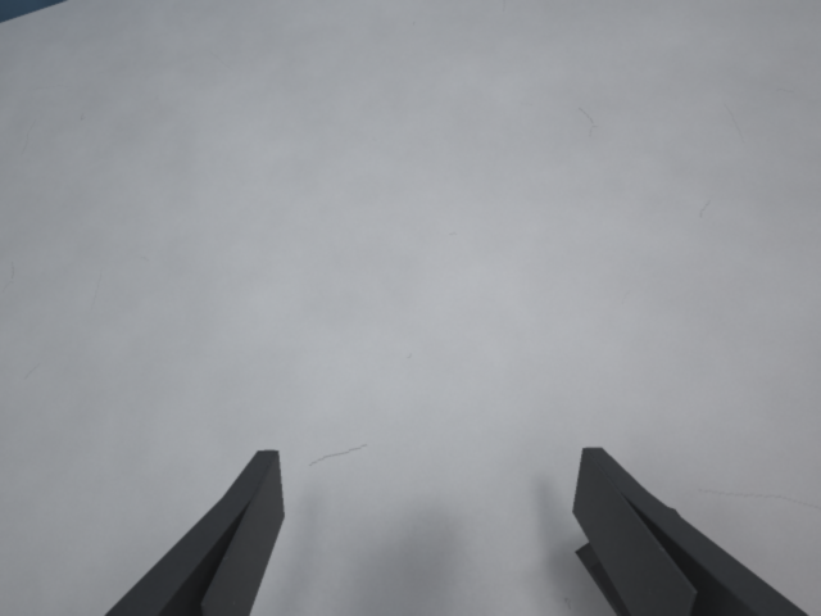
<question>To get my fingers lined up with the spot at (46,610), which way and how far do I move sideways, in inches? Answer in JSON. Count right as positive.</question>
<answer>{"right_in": -6.0}</answer>
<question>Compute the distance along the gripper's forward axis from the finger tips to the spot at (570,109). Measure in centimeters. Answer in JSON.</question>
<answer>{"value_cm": 12.8}</answer>
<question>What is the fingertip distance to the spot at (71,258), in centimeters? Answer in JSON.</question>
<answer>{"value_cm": 24.3}</answer>
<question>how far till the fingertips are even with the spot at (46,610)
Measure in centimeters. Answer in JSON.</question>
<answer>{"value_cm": 3.5}</answer>
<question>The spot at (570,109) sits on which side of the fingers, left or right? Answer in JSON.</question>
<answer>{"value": "right"}</answer>
